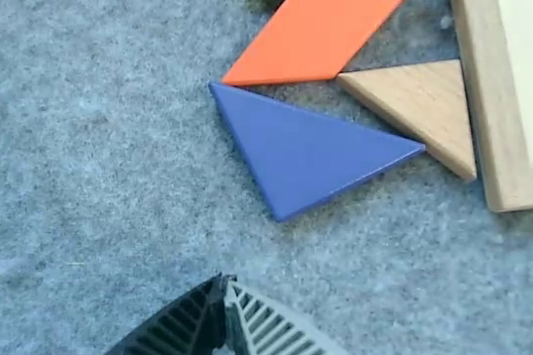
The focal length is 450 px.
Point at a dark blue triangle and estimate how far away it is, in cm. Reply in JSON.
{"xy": [315, 148], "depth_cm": 12.6}
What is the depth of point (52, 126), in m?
0.14
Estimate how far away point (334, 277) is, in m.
0.13
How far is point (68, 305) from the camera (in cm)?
14.0
